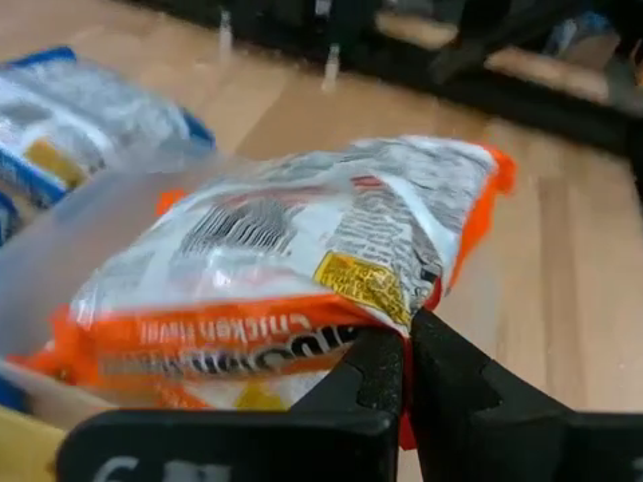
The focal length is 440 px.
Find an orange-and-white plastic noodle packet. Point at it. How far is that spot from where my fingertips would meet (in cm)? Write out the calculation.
Where the fingertips would meet: pixel (398, 321), depth ≈ 11.0 cm
Orange-and-white plastic noodle packet: pixel (308, 248), depth ≈ 10.3 cm
Ahead = object depth - fingertip depth = 10.3 - 11.0 = -0.7 cm
Right of the fingertips ≈ -2.2 cm
Down from the fingertips ≈ -1.8 cm
Distance = √(ahead² + right² + down²) = √((-0.7)² + (-2.2)² + (-1.8)²) = 2.9 cm
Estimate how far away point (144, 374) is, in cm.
11.4
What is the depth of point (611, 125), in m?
0.429
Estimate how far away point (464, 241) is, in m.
0.122
